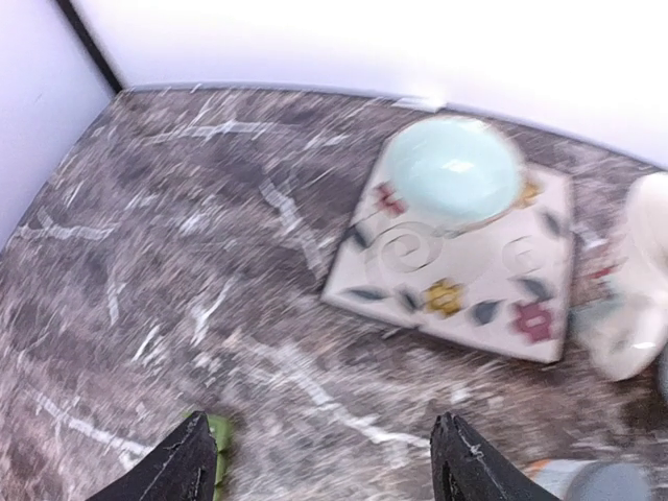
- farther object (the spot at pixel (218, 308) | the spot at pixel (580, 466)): spot at pixel (218, 308)
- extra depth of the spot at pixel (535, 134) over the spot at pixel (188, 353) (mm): 61
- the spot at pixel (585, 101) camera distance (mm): 328
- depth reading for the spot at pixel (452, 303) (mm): 281
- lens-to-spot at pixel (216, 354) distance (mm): 304
